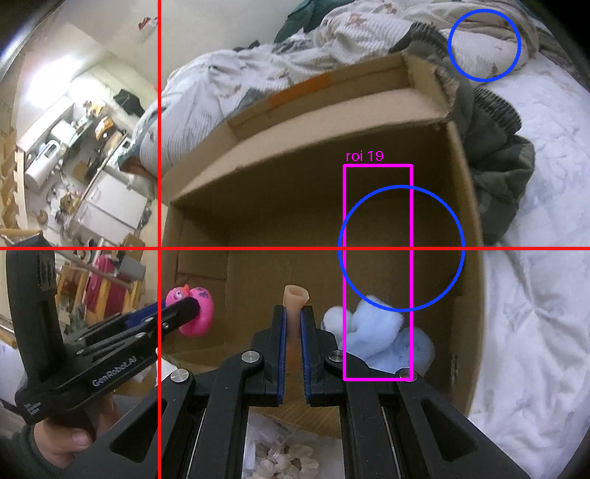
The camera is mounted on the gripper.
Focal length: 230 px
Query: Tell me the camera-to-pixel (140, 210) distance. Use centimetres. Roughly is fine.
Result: 229 centimeters
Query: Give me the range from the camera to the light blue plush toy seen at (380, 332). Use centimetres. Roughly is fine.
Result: 13 centimeters
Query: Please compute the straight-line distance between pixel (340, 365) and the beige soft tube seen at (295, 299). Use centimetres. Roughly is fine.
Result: 5 centimeters
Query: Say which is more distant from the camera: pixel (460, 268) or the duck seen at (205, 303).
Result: the duck seen at (205, 303)
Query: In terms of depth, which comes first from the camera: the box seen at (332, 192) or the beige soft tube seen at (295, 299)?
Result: the beige soft tube
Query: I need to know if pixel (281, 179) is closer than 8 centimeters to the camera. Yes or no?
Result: no
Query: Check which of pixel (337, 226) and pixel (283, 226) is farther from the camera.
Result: pixel (283, 226)
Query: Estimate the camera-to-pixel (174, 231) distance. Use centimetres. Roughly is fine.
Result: 24 centimeters
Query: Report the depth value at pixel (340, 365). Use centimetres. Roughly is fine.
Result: 7 centimeters
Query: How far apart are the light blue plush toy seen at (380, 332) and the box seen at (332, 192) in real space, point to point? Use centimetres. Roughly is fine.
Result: 13 centimeters
